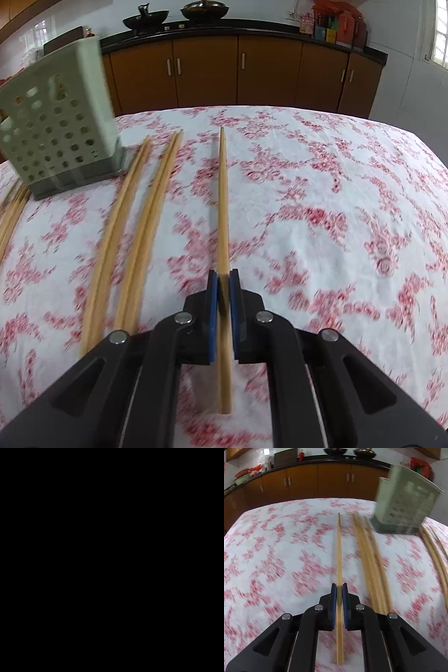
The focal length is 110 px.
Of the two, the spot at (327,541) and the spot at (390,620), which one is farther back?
the spot at (327,541)
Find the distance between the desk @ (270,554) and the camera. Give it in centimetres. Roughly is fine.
about 16 centimeters
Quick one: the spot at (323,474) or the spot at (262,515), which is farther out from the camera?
the spot at (323,474)
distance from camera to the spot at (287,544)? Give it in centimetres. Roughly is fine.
about 17 centimeters
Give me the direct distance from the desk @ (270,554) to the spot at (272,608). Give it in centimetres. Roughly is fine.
about 9 centimeters
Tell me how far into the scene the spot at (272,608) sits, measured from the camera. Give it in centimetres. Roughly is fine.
about 11 centimeters
